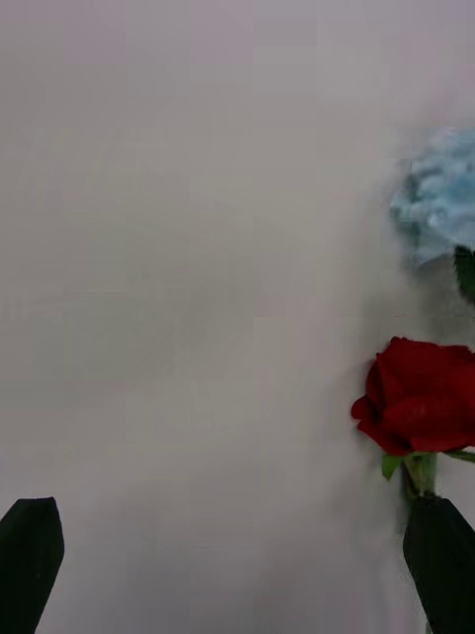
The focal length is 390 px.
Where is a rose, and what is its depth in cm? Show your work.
Pixel: (408, 394)
Endpoints: (413, 341), (413, 451)
Apparent size = 451 - 341 = 110 px
True size ≈ 6.3 cm
Distance = focal length × true size / apparent size = 390 × 6.3 / 110 = 22.3 cm
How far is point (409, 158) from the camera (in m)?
0.315
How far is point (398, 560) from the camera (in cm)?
25.3
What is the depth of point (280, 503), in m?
0.220
